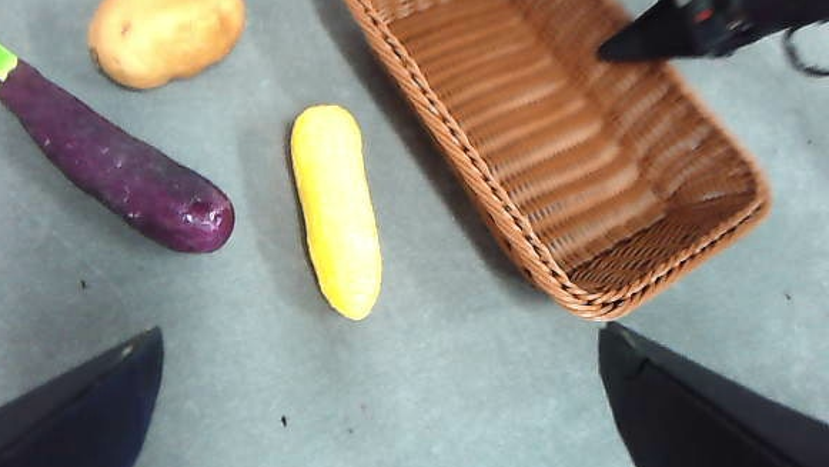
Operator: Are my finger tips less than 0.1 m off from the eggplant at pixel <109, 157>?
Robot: No
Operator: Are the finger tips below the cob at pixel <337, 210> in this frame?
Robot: Yes
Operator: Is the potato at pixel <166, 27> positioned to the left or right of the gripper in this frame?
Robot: Left
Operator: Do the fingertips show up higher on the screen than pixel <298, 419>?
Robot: Yes
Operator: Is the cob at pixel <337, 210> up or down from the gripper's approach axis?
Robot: Down
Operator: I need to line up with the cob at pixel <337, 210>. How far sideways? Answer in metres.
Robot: 0.025 m left
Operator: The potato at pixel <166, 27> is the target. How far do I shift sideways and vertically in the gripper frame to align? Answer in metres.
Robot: 0.123 m left, 0.042 m up
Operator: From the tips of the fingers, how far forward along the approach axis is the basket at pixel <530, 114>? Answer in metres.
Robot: Roughly 0.368 m
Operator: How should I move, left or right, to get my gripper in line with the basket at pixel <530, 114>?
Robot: Right
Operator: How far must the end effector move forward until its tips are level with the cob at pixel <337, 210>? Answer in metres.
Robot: Roughly 0.224 m
